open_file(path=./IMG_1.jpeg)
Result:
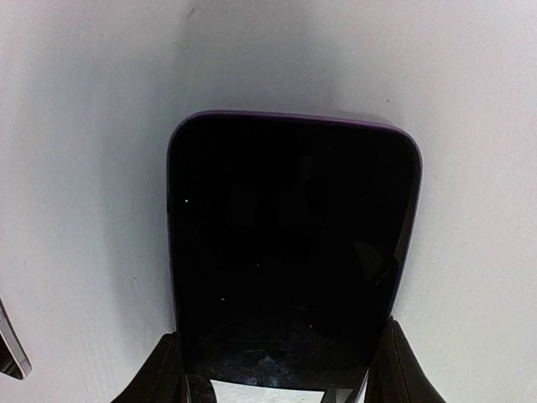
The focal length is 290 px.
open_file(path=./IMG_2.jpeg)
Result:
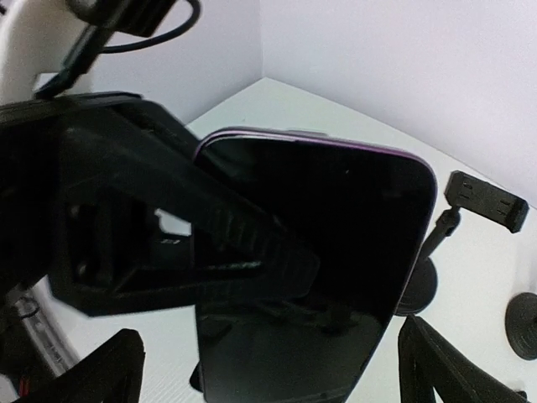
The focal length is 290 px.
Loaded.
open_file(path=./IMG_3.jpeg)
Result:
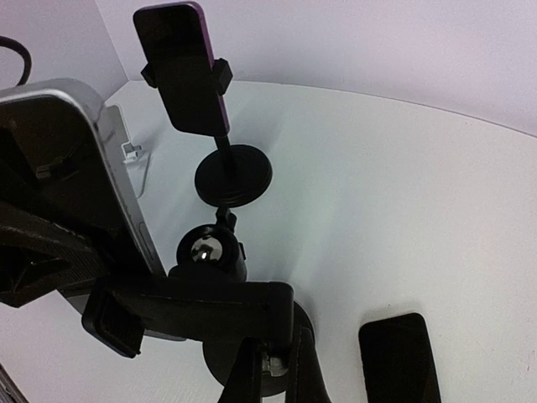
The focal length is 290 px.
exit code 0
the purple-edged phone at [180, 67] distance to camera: 233 mm
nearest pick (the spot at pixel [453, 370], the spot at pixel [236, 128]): the spot at pixel [453, 370]
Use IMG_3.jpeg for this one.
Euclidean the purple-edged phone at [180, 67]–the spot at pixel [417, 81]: 453 mm
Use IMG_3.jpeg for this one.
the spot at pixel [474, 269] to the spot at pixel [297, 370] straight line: 318 mm
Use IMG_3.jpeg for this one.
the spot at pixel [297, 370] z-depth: 67 mm
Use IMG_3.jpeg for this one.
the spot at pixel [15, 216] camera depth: 67 mm
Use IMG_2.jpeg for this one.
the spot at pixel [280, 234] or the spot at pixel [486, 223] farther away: the spot at pixel [486, 223]
